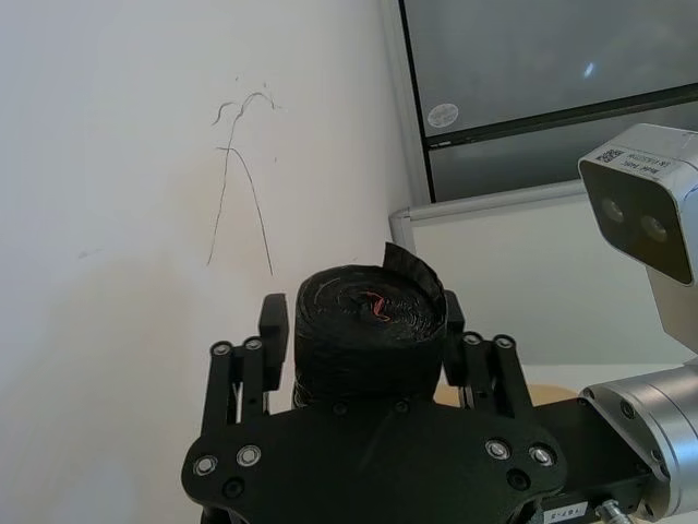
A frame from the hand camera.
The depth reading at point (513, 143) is 48 inches.
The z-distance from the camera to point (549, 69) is 44 inches.
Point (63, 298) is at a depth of 7 inches.
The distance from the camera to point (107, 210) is 8 inches.
